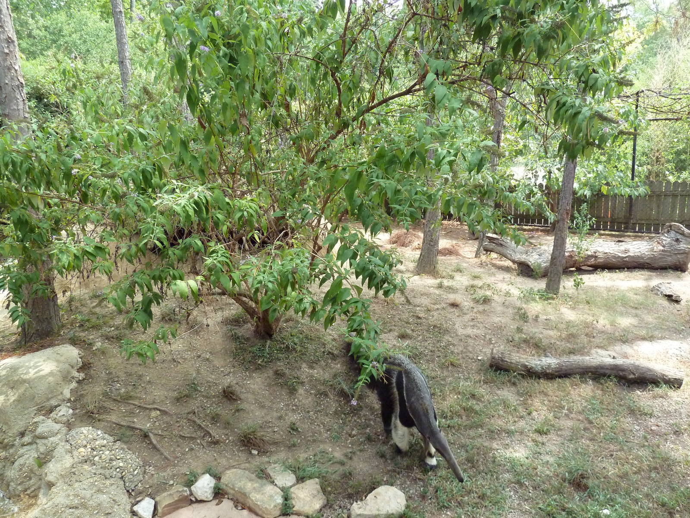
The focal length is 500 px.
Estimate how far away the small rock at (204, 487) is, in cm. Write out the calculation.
Edge pixels: (206, 473), (206, 501)
Actual size: about 15.5 cm
Apparent size = 501 - 473 = 28 px
Depth = focal length * actual size / apparent size = 500 * 15.5 / 28 = 276.8 cm
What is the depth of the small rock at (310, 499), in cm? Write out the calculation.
Edge pixels: (292, 511), (326, 497)
Actual size: about 19.1 cm
Apparent size = sqrt((326 - 292)^2 + (511 - 497)^2) = 37 px
Depth = focal length * actual size / apparent size = 500 * 19.1 / 37 = 258.1 cm
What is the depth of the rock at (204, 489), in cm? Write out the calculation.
Edge pixels: (206, 473), (206, 501)
Actual size: about 15.5 cm
Apparent size = 501 - 473 = 28 px
Depth = focal length * actual size / apparent size = 500 * 15.5 / 28 = 276.8 cm
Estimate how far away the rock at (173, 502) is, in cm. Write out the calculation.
Edge pixels: (155, 507), (190, 492)
Actual size: about 19.9 cm
Apparent size = sqrt((190 - 155)^2 + (507 - 492)^2) = 38 px
Depth = focal length * actual size / apparent size = 500 * 19.9 / 38 = 261.8 cm
